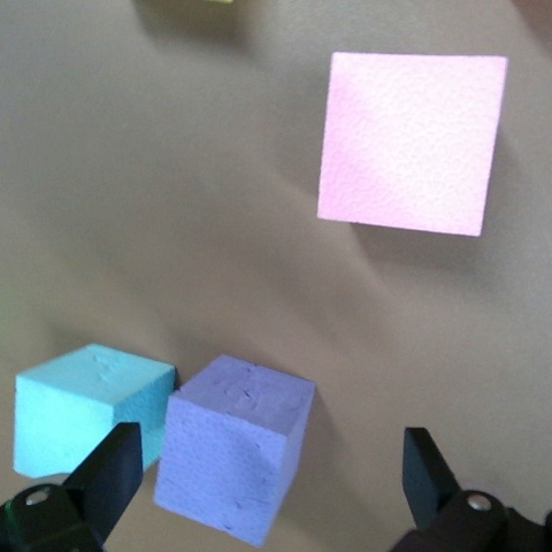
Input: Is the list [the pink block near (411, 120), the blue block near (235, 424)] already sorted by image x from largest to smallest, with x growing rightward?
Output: yes
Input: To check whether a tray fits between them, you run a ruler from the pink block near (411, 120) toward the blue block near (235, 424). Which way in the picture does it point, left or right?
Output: left
